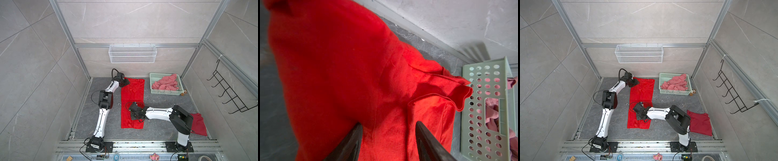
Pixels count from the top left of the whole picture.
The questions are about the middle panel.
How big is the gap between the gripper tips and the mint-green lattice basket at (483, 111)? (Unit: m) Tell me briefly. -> About 0.262 m.
